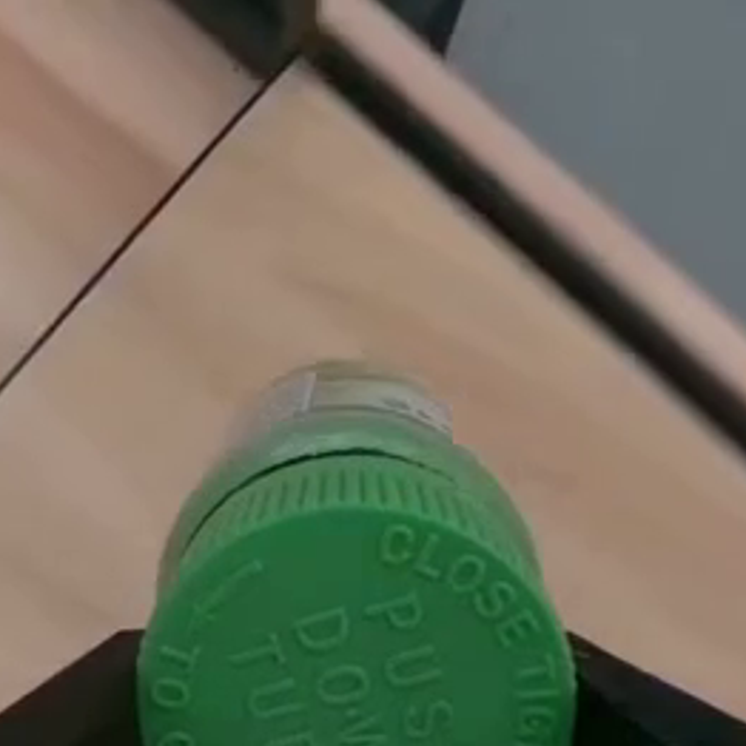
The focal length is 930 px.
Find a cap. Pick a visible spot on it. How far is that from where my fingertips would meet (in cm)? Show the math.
Where the fingertips would meet: at (355, 665), depth ≈ 10.9 cm
Cap: at (357, 667), depth ≈ 9.1 cm
Ahead = object depth − fingertip depth = 9.1 − 10.9 = -1.8 cm
Right of the fingertips ≈ -0.2 cm
Down from the fingertips ≈ -0.3 cm
Distance = √(ahead² + right² + down²) = √((-1.8)² + (-0.2)² + (-0.3)²) = 1.8 cm
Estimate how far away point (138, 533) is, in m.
0.247
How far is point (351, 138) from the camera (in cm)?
24.5
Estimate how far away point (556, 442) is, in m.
0.242
